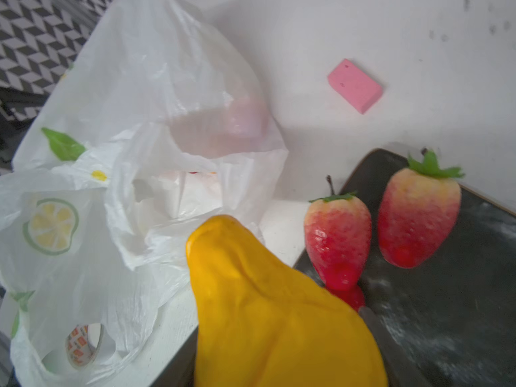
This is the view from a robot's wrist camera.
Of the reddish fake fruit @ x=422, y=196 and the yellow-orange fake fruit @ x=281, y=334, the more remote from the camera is the reddish fake fruit.
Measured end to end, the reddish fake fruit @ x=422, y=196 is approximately 7.6cm.
